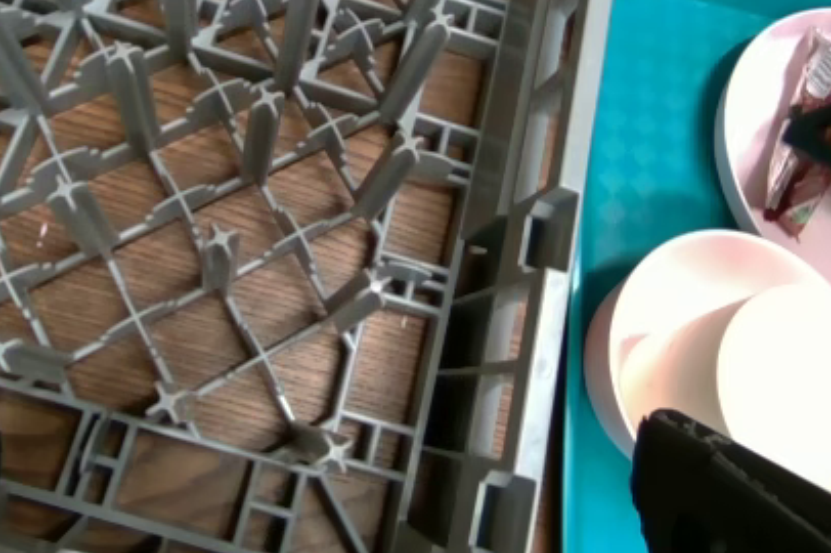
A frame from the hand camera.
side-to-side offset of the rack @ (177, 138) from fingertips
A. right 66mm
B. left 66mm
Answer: B
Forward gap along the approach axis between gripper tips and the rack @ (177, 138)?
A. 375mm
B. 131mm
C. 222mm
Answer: C
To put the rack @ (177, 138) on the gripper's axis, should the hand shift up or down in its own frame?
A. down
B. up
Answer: A
